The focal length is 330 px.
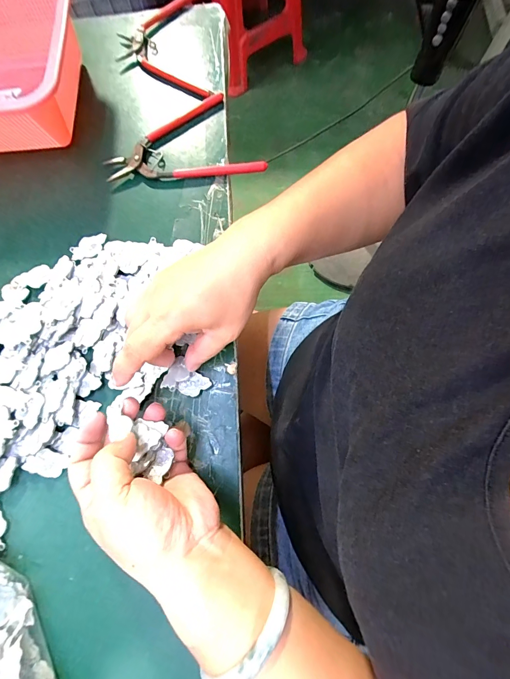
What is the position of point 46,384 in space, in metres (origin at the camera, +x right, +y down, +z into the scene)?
(-0.182, 0.039, 0.284)

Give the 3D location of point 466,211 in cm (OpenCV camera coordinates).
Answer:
(10.6, -6.5, 16.4)

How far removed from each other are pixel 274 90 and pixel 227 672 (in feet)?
4.937

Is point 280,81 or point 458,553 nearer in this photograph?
point 458,553

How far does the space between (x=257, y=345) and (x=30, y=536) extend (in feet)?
1.118

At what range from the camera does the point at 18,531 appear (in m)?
0.264

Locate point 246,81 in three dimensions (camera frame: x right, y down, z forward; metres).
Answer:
(-0.031, -0.946, 1.192)

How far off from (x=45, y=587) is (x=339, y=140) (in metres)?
1.373

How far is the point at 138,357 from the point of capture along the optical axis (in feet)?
0.729

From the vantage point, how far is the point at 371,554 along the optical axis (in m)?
0.157

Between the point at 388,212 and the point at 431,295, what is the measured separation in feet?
0.451

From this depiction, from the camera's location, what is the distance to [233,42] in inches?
41.24

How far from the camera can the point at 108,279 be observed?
30.2 cm

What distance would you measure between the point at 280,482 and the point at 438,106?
36.8 centimetres

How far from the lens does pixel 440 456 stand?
0.461 ft

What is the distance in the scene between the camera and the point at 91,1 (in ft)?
3.372

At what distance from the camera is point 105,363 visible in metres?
0.284

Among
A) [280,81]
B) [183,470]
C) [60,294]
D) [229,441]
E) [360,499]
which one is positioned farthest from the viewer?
[280,81]

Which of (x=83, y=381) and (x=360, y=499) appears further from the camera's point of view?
(x=83, y=381)

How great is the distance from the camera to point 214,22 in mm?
387

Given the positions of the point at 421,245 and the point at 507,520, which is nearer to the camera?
the point at 507,520

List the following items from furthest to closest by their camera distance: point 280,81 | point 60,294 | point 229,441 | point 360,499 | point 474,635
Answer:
point 280,81 > point 60,294 > point 229,441 > point 360,499 > point 474,635

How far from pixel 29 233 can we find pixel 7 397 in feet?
0.560
